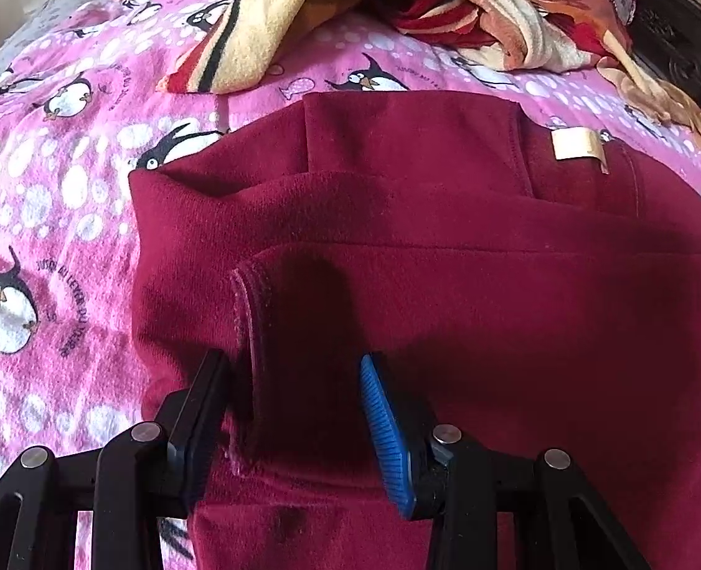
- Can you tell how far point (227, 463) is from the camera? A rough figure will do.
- approx. 4 inches
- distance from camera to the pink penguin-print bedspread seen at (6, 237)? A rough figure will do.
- approx. 5 inches
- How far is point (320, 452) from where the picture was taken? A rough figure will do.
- approx. 4 inches
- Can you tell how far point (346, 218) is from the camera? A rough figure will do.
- approx. 6 inches
